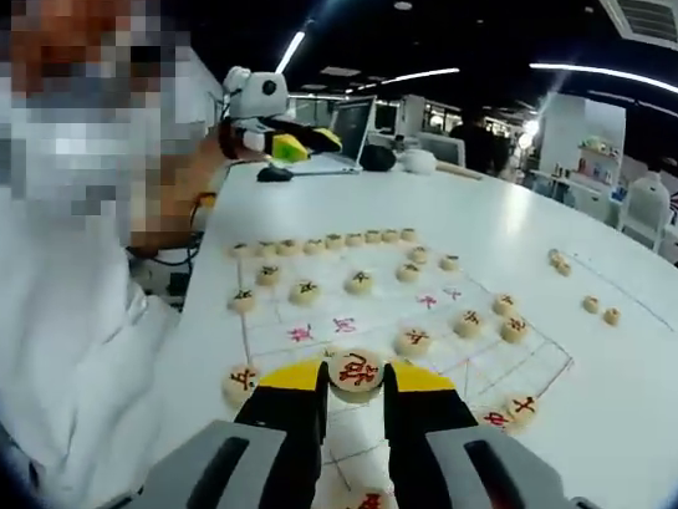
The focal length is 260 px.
- How far is it from the point at (x=319, y=407) over to the chessboard located at (x=381, y=312)? Use a full sentence.
- A string stretched from the point at (x=319, y=407) to the chessboard located at (x=381, y=312) would measure 16.0 cm.
- The point at (x=281, y=37) and the chessboard located at (x=381, y=312): which one is nearer to the camera? Use a full sentence.
- Comparing the point at (x=281, y=37) with the chessboard located at (x=381, y=312), the nearer to the camera is the chessboard located at (x=381, y=312).
- Okay, the point at (x=539, y=167) versus the point at (x=319, y=407): which one's closer to the camera? Use a full sentence.
- Comparing how far the point at (x=539, y=167) and the point at (x=319, y=407) are from the camera, the nearer is the point at (x=319, y=407).
- Estimate how far from the lens the point at (x=253, y=279) is. Use a full sentence.
- The camera's distance to the point at (x=253, y=279) comes out to 26.7 cm.
- What's the distance to the point at (x=340, y=189) from the camera position? Use a full sentence.
- The depth of the point at (x=340, y=189) is 62.1 cm.
- Let me know the depth of the point at (x=321, y=243). Use a full sentence.
- The distance from the camera to the point at (x=321, y=243) is 32.8 cm.
- Next, the distance between the point at (x=381, y=330) and the point at (x=321, y=243). Use a full sentence.
- The point at (x=381, y=330) and the point at (x=321, y=243) are 15.1 cm apart.
